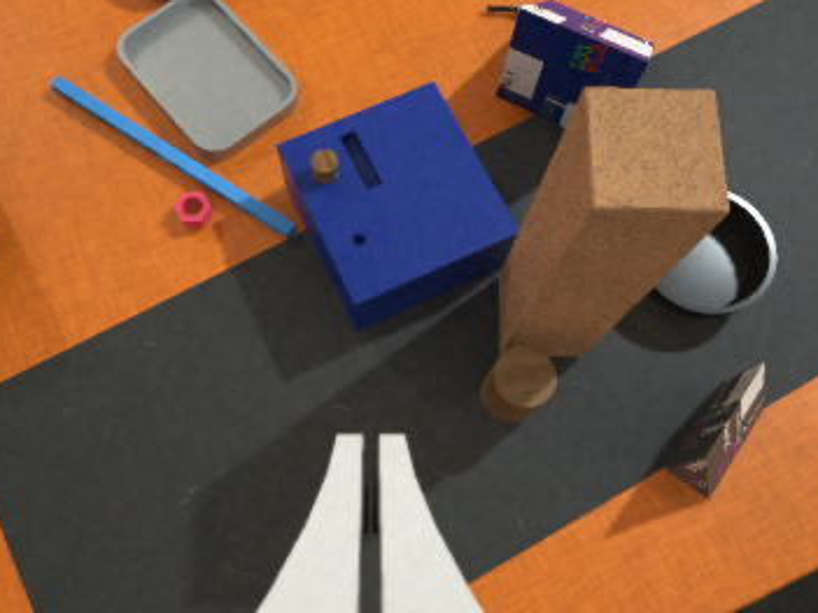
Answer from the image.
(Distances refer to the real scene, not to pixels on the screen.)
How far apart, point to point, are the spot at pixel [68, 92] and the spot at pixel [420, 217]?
Approximately 24.3 centimeters
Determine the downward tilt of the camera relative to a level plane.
Approximately 70°
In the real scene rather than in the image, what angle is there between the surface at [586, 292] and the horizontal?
Approximately 90°
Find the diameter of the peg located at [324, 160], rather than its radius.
Approximately 1.4 centimeters
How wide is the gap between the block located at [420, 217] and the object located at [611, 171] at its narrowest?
Approximately 0.4 centimeters
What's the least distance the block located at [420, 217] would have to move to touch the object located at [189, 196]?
Approximately 4.6 centimeters
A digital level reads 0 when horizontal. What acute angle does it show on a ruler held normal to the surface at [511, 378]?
Approximately 89°
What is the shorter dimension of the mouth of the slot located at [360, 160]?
Approximately 0.9 centimeters
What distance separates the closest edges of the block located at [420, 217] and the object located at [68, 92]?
Approximately 0.5 centimeters
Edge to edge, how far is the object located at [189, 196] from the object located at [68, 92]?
Approximately 0.6 centimeters
